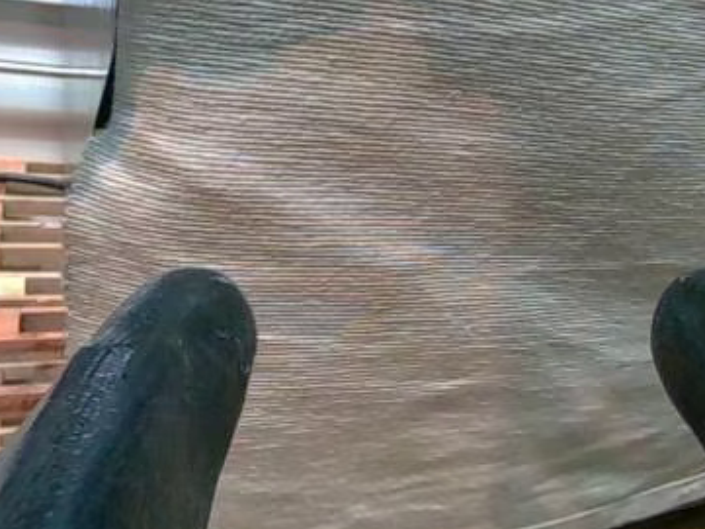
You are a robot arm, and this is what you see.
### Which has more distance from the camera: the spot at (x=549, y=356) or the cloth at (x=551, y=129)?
The spot at (x=549, y=356).

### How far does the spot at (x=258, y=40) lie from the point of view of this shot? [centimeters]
About 19.0 cm.

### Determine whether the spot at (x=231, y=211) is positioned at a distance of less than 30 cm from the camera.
Yes.

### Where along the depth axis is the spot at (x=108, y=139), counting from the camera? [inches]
About 8.1 in.

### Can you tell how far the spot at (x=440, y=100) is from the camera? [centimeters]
About 20.8 cm.

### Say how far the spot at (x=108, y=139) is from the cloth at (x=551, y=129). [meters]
About 0.122 m.

